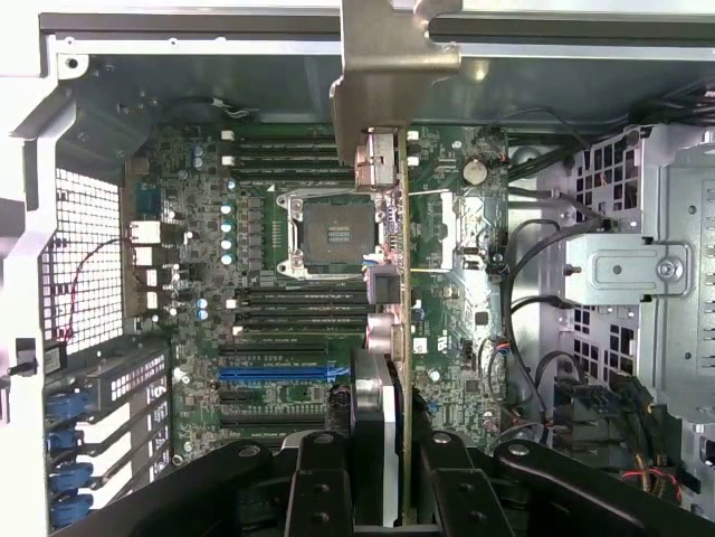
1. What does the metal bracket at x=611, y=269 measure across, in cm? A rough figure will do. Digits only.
5
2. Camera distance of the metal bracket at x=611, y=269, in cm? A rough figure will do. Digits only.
29
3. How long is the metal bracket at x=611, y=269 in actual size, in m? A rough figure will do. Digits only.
0.09
